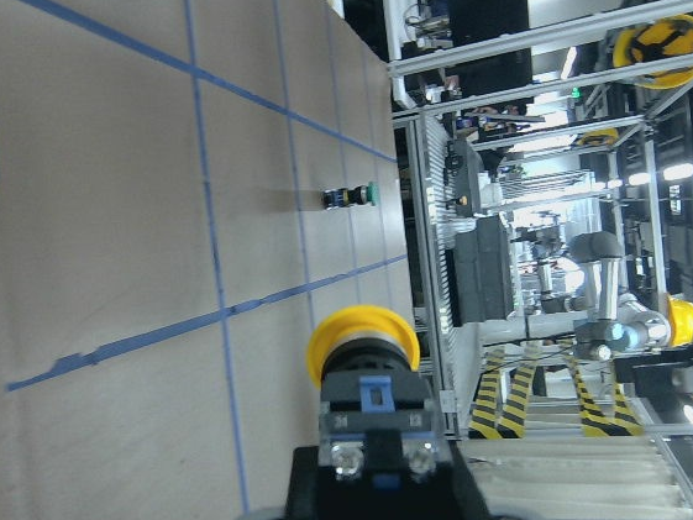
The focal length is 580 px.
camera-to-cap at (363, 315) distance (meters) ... 0.194
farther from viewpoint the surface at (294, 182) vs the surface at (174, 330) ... surface at (294, 182)
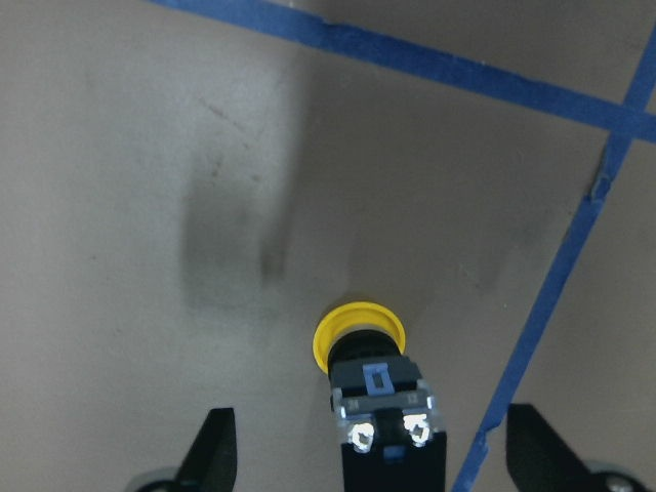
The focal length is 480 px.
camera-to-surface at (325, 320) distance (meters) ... 0.202
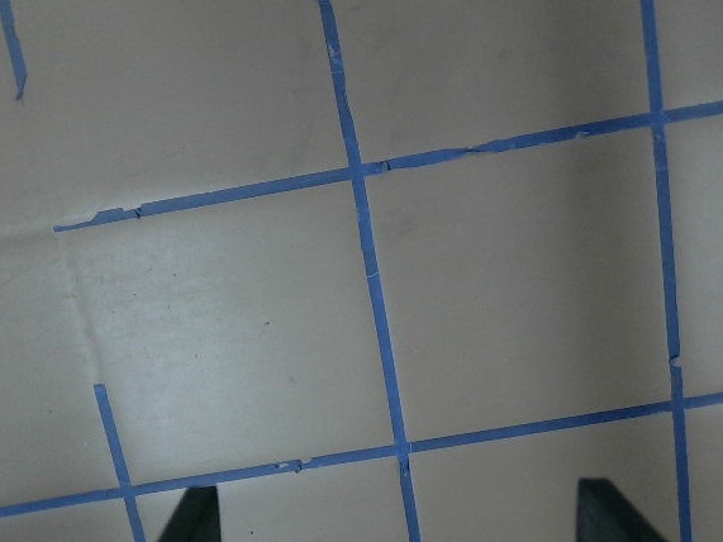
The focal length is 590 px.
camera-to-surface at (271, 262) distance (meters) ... 0.481
